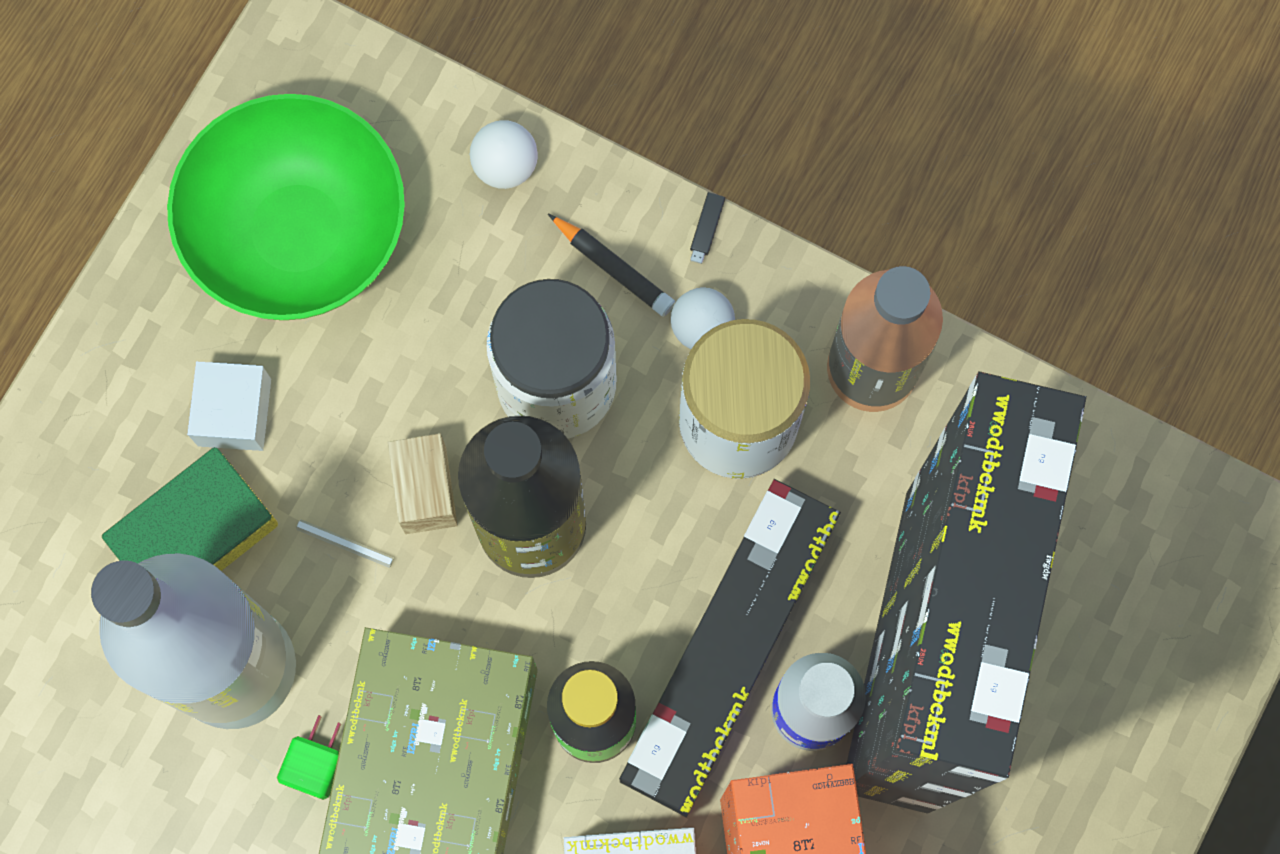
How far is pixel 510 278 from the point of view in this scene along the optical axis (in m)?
1.416

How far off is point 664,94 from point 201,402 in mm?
1105

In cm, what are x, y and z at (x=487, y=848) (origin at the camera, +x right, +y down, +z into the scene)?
(-8.7, 24.0, 127.0)

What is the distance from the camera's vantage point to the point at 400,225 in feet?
4.503

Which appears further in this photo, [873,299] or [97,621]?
[97,621]

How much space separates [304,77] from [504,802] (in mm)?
493

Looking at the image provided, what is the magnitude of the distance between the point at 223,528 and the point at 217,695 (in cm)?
16.2

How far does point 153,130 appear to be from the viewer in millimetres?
2365

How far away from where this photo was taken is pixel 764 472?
138.1 centimetres

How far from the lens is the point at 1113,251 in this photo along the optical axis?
2.335 meters

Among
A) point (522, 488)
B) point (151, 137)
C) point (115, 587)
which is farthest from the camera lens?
point (151, 137)

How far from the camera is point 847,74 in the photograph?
237.9 centimetres

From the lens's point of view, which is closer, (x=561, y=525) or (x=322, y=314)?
(x=561, y=525)

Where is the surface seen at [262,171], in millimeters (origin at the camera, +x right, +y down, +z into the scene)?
(-241, -163, 1424)

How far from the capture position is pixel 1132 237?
92.08 inches

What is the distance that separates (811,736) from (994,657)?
23.7 centimetres

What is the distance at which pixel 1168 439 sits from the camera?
54.84 inches

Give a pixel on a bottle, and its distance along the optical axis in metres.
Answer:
(884, 339), 1.268 metres
